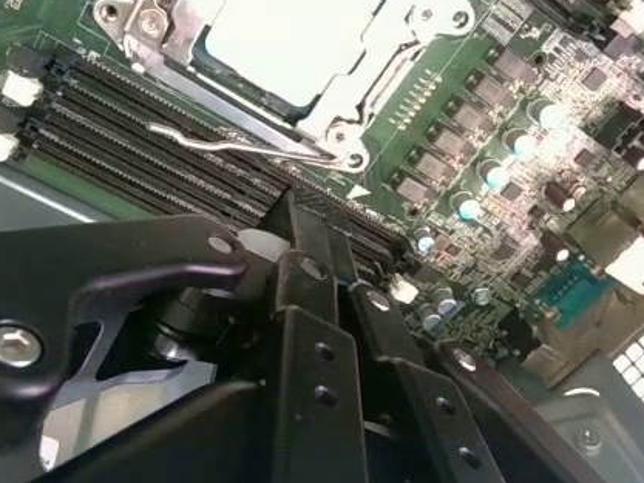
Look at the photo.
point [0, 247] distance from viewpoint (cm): 8.2
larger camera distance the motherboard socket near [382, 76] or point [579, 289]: point [579, 289]
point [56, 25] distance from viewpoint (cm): 18.3
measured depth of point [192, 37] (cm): 18.4
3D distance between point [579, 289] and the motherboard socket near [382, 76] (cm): 12.5
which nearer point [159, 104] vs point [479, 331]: point [159, 104]
